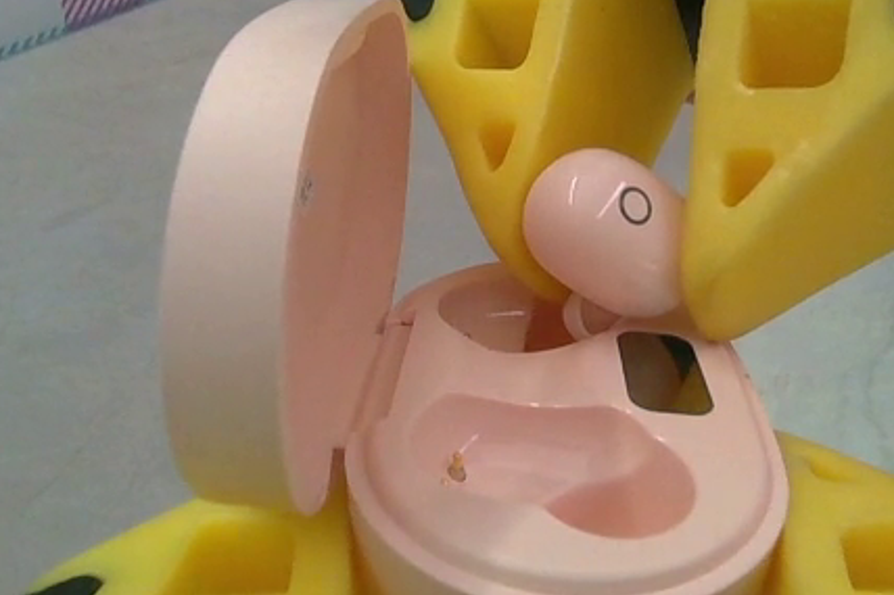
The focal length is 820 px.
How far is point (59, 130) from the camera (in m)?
0.56
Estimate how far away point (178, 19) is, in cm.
72.1
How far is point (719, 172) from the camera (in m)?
0.08
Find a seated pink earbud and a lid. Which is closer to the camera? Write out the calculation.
Seated pink earbud: at (602, 224), depth ≈ 8.3 cm
Lid: at (287, 213), depth ≈ 5.2 cm
Compare the depths: 5.2 < 8.3
Answer: lid
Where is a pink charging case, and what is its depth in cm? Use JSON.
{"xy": [569, 502], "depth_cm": 7.1}
